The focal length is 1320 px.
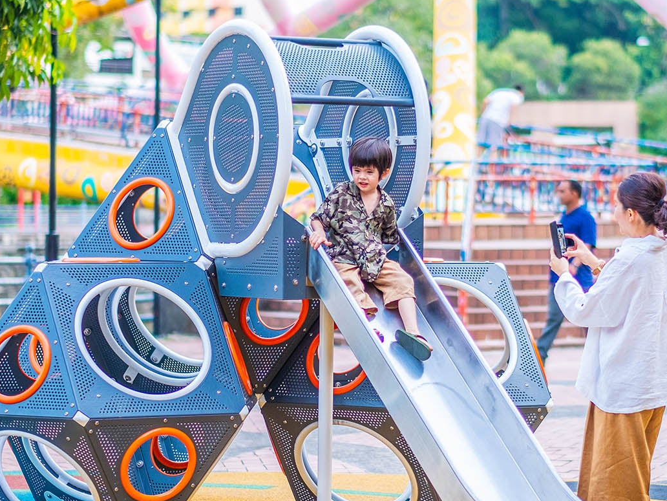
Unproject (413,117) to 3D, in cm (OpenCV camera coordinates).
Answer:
(45, -74, 730)

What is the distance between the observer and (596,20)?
56.9 m

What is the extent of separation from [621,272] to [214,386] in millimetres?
2047

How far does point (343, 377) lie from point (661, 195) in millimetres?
2380

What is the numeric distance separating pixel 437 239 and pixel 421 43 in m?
28.0

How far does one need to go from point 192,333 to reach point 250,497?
9.30 metres

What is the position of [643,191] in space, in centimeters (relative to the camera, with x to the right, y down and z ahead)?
(132, -25, 562)

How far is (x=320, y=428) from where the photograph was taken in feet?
21.0

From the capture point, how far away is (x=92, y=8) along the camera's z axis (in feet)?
81.9

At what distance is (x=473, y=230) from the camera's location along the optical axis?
61.2 feet

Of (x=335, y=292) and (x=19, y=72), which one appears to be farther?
(x=19, y=72)

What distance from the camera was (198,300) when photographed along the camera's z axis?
21.9ft

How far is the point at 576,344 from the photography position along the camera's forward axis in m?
15.9

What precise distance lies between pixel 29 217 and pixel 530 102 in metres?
24.6

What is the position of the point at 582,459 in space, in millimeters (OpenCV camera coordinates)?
(1087, 912, 5764)

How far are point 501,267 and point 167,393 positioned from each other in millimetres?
1968

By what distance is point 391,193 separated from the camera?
7.31 meters

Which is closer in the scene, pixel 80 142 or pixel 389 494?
pixel 389 494

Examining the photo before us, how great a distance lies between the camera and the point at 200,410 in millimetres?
6296

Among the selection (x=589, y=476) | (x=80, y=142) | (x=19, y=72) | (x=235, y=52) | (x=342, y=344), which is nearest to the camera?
(x=589, y=476)

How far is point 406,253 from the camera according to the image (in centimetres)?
675

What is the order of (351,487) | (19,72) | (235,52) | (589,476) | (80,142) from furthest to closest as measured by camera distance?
(80,142), (19,72), (351,487), (235,52), (589,476)
